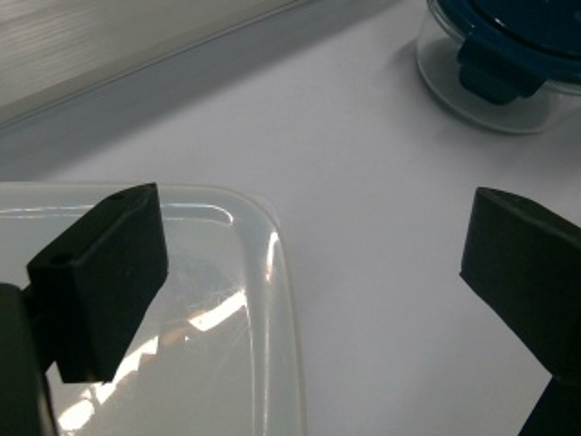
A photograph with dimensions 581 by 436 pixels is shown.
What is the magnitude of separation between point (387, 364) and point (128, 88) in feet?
0.736

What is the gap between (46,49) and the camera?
0.240m

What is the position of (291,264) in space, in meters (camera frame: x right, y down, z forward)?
(0.001, 0.024, 0.206)

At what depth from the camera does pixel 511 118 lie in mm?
294

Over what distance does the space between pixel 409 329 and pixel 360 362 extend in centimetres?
3.2

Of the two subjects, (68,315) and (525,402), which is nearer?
(68,315)

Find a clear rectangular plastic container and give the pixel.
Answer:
[204, 300]

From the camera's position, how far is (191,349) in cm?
17.6

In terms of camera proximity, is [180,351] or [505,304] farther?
[180,351]

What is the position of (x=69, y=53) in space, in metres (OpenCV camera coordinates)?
(-0.137, -0.102, 0.242)

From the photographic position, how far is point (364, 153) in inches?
10.06

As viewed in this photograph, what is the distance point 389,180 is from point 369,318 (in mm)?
92

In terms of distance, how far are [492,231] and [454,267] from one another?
0.138 meters

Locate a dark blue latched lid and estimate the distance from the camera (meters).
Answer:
[541, 55], 0.231 meters

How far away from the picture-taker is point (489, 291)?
9.5cm

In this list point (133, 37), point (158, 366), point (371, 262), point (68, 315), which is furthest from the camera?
point (133, 37)

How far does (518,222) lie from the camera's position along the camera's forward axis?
0.085 meters

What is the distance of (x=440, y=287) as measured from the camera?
0.213 meters

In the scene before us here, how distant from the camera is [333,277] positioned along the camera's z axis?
0.676 feet
